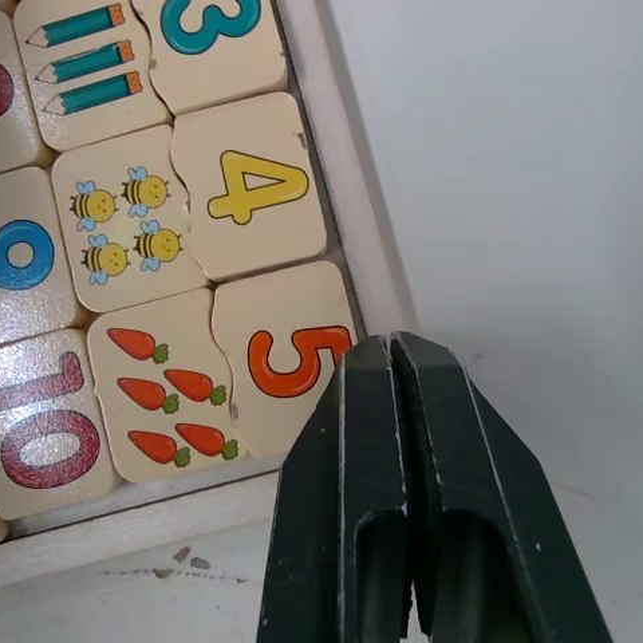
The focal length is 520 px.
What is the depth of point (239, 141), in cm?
11.1
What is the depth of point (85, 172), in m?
0.111
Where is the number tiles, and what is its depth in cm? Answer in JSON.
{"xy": [249, 181], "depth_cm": 11.0}
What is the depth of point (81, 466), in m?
0.109
